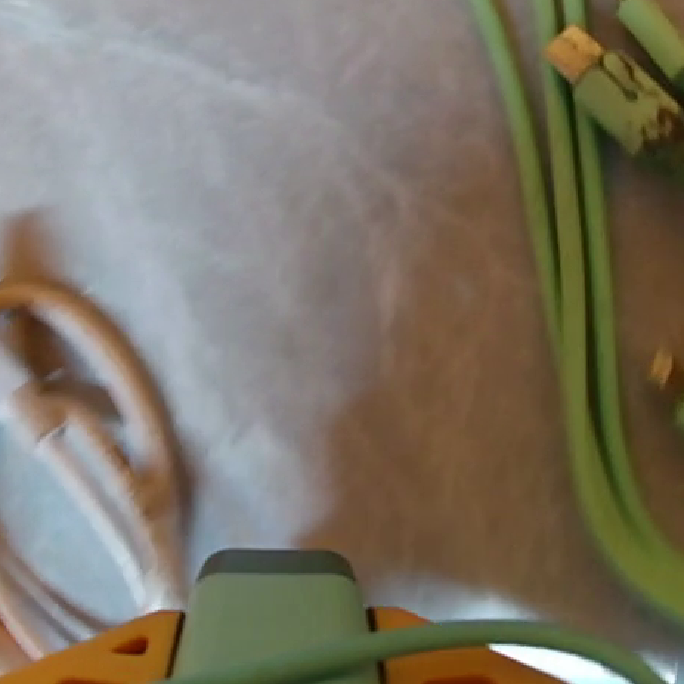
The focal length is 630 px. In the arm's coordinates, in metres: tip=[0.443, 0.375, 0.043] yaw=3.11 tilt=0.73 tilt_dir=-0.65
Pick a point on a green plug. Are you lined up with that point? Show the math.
Green plug: at (276, 593)
Where the gripper would land if lowered vertically: (368, 554)
Error right in the image ≈ 0.004 m
Error up in the image ≈ 0.009 m (measured in the arm's xy plane; from this camera angle, the point appears below the landing spot)
Image right, in the arm's axes = (cos(yaw), sin(yaw)) = (cos(3.11), sin(3.11)) = (-1.000, 0.032)
Image up, in the arm's axes = (-sin(yaw), cos(yaw)) = (-0.032, -1.000)
Move = error right × image right + error up × image up = 0.004 × (-1.000, 0.032) + 0.009 × (-0.032, -1.000) = (-0.004, -0.009) m
New position = tip + move = (0.443, 0.375) + (-0.004, -0.009) = (0.439, 0.366) m
Length of the move = √((-0.004)² + (-0.009)²) = 0.010 m
Lined up (within 0.02 m)? 0.010 < 0.02, so yes
